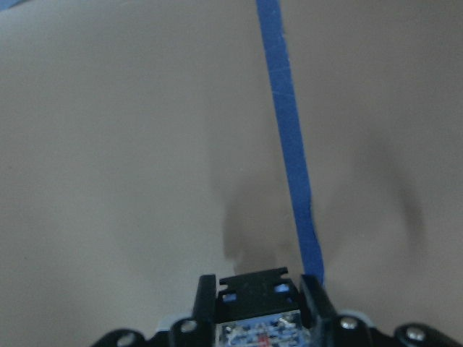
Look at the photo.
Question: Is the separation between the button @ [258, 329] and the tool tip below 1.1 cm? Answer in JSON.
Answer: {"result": false}

